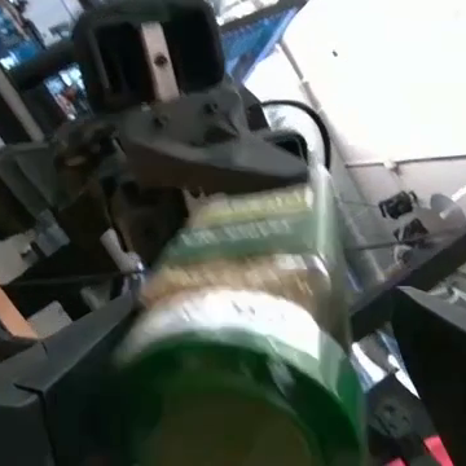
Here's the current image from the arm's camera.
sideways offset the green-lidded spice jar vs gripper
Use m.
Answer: left by 0.008
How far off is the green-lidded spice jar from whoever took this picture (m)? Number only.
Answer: 0.064
